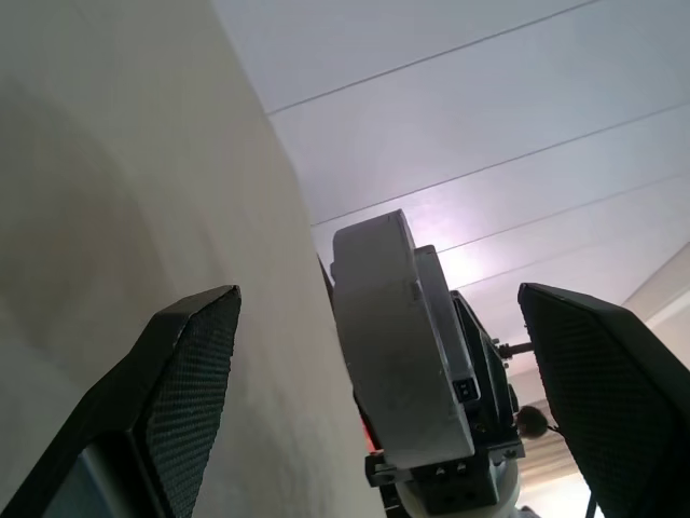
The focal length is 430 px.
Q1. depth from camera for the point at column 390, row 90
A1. ~29.5 inches.

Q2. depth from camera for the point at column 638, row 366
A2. ~2.5 inches.

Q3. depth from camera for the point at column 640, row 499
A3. ~2.5 inches.

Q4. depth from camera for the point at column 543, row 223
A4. ~41.0 inches.

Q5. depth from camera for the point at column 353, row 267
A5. ~4.7 inches.

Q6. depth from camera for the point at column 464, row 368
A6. ~4.7 inches.

